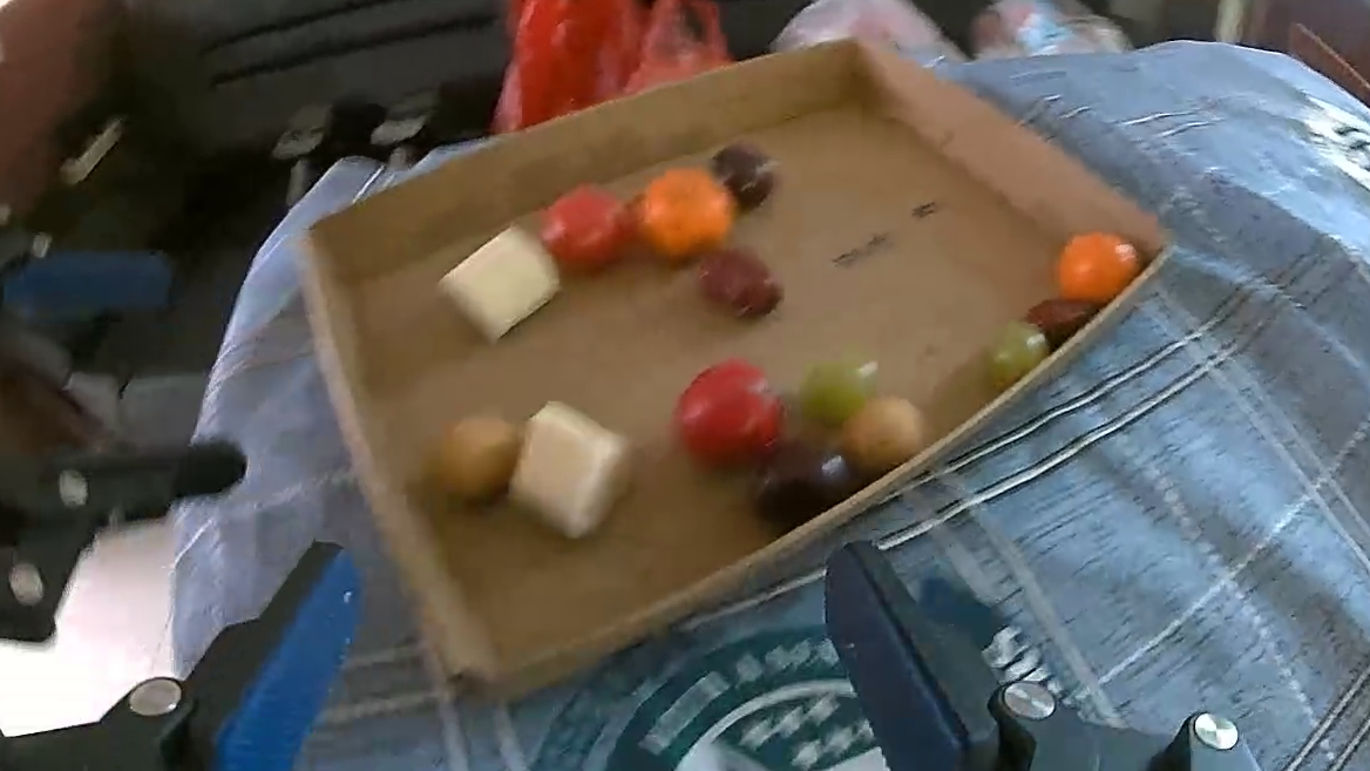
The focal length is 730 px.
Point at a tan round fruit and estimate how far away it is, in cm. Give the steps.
Position in the image: (476, 458)
Opposite edges: (458, 497), (491, 417)
Span in pixels = √((491 − 458)² + (497 − 417)²) = 87 px
Actual span ≈ 2.6 cm
Depth = focal length × actual span ÷ span in pixels = 730 × 2.6 ÷ 87 = 21.8 cm
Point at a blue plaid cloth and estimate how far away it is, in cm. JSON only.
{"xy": [1186, 473], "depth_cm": 18.1}
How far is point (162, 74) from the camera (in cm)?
113.4
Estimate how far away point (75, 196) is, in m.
1.066
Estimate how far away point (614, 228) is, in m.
0.266
